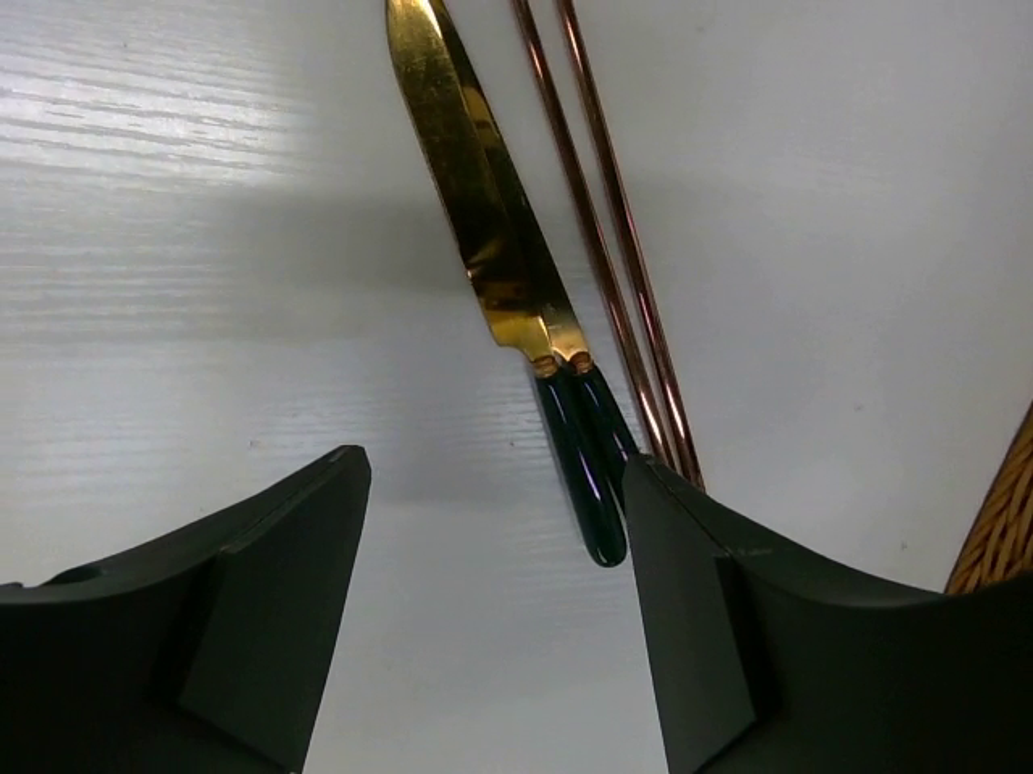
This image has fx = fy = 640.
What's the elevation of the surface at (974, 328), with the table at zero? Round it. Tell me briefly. It's 0.00 m up.
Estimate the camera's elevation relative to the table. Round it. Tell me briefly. The camera is at 0.18 m.
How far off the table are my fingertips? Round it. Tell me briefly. The drop is 0.05 m.
